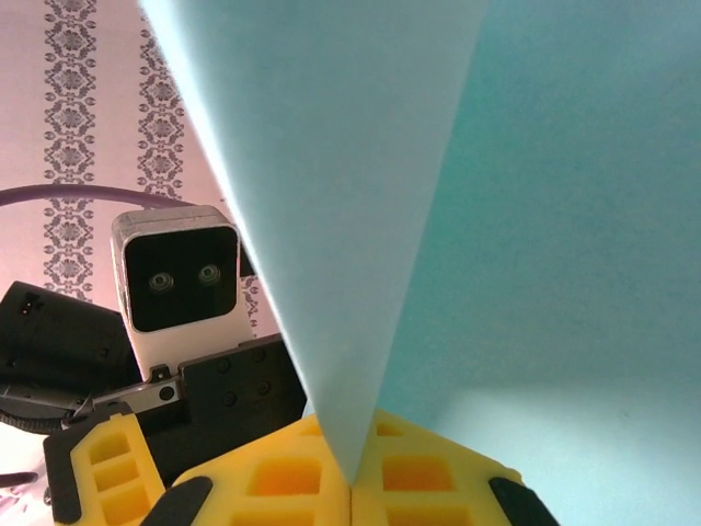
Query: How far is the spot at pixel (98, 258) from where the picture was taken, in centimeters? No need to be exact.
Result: The spot at pixel (98, 258) sits about 67 centimeters away.
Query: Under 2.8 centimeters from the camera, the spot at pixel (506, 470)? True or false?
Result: False
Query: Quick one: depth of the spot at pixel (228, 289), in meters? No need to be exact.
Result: I'd estimate 0.18 meters.
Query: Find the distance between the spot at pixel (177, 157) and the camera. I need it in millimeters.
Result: Roughly 722 millimeters.
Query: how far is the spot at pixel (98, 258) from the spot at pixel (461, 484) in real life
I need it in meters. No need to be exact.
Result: Just about 0.73 meters.
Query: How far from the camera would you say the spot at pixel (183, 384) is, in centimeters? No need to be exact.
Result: Approximately 18 centimeters.
